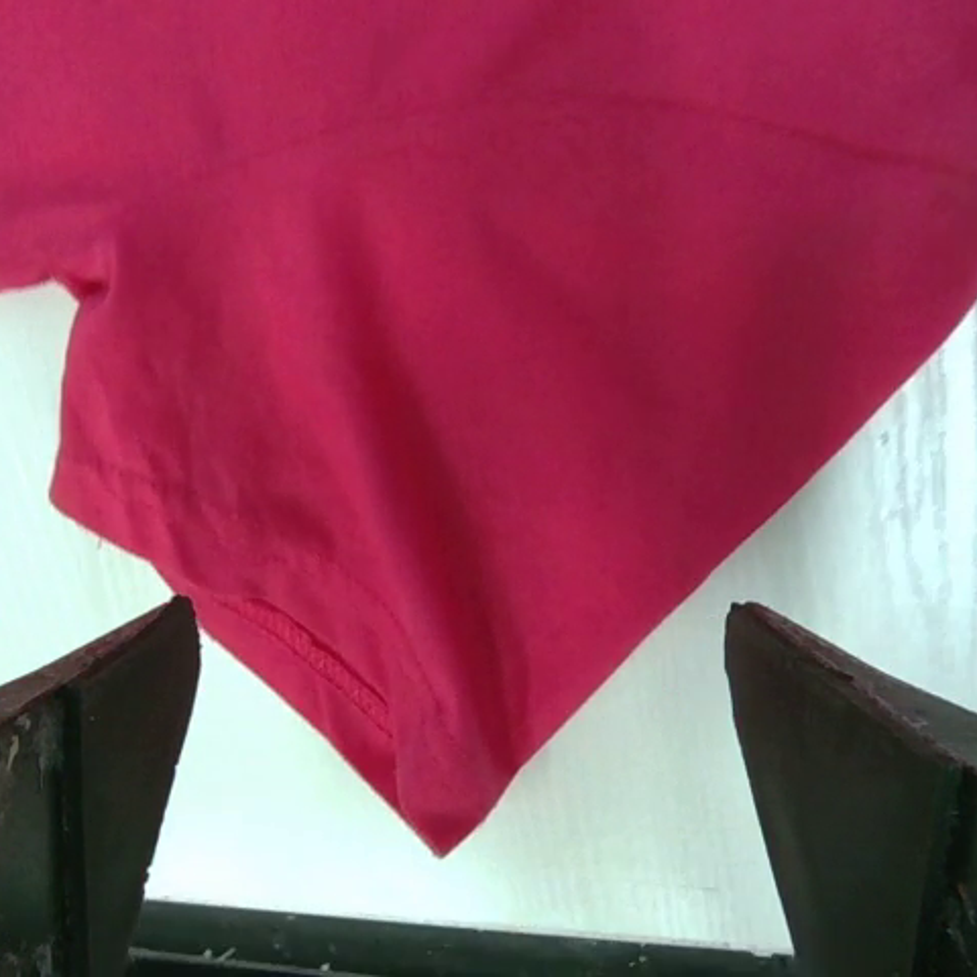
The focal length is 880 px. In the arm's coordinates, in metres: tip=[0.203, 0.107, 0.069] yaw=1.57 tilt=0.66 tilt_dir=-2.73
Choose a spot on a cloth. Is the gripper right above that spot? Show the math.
Cloth: pixel (515, 263)
Going straight down, the gripper lands at: (539, 519)
Offset right in the picture: about -0.006 m
Offset up in the picture: about 0.057 m
Picture right, in the arm's axes = (cos(yaw), sin(yaw)) = (cos(1.57), sin(1.57)) = (0.001, 1.000)
Picture up, in the arm's axes = (-sin(yaw), cos(yaw)) = (-1.000, 0.001)
Move = offset right * picture right + offset up * picture up = -0.006 * (0.001, 1.000) + 0.057 * (-1.000, 0.001) = (-0.057, -0.006) m
Target = tip + move = (0.203, 0.107) + (-0.057, -0.006) = (0.146, 0.101) m
Distance to move = sqrt((-0.057)^2 + (-0.006)^2) = 0.057 m
Lined up (within 0.02 m)? 0.057 >= 0.02, so no
